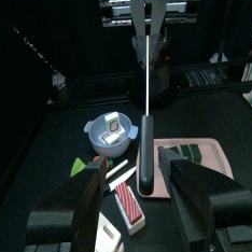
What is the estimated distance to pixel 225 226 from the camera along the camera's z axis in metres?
0.069

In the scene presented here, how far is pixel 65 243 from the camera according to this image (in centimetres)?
6.9

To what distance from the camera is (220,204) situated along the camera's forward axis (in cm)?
7.0

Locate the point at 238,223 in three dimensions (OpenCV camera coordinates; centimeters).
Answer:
(4.8, 3.1, 7.0)

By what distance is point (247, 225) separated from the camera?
2.73 inches

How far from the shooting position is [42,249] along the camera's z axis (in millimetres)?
68

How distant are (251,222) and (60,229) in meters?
0.080

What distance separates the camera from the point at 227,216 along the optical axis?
0.069 meters

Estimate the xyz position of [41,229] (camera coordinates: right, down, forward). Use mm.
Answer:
(-35, 32, 69)

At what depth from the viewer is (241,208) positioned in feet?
0.229

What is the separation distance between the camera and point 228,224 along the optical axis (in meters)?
0.069

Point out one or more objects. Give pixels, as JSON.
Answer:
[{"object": "black handle", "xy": [144, 154]}, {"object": "grey bowl", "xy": [113, 132]}]
